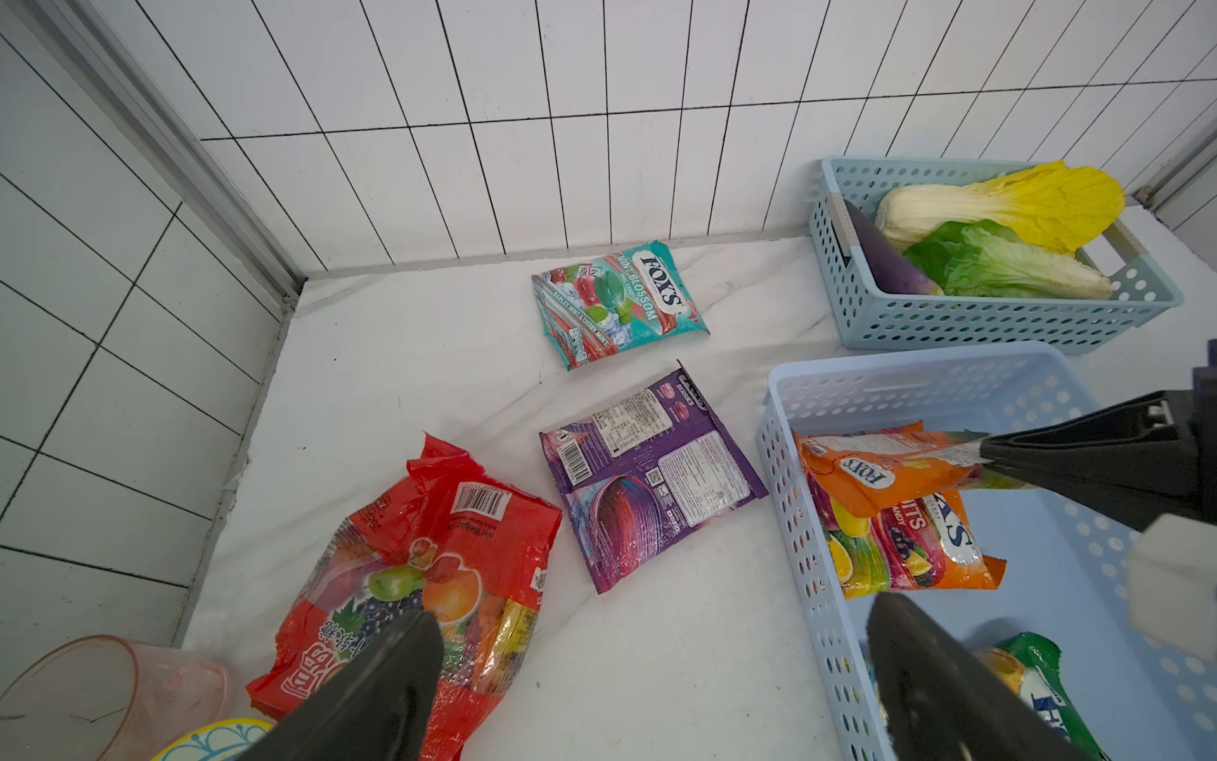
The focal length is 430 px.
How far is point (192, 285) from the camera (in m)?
0.395
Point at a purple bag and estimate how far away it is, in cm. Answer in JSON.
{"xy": [648, 466], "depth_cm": 35.1}
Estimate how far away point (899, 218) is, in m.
0.459
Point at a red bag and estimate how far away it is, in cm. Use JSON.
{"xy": [445, 548], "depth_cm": 28.8}
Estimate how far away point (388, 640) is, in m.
0.087
